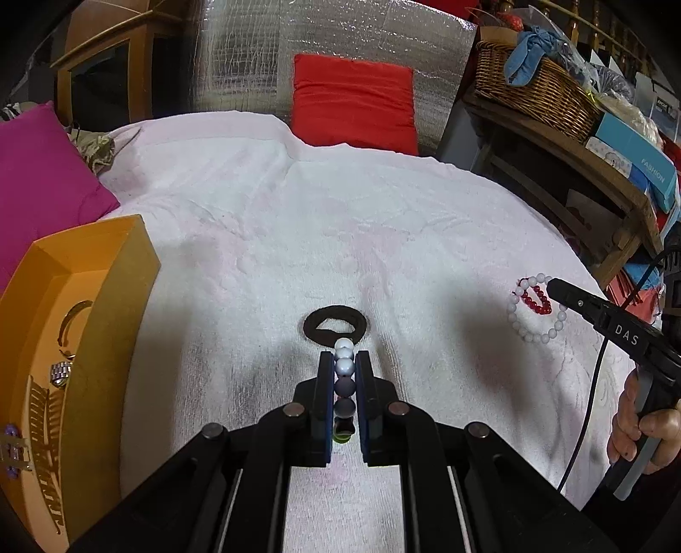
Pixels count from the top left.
(1) Which one's nearer, point <227, 404> or the red cushion @ <353, 101>?
A: point <227, 404>
B: the red cushion @ <353, 101>
Solution: A
(2) what is distance of point <218, 255> to the camera
A: 15.7 cm
B: 24.2 cm
Solution: B
(3) Estimate the distance from the camera to point <132, 311>.
A: 11.1 cm
B: 16.2 cm
C: 7.6 cm
Solution: B
(4) How long would a straight line from point <321, 463> to the red cushion @ <353, 101> be?
A: 119.3 cm
B: 42.6 cm
C: 84.6 cm
D: 60.0 cm
Solution: C
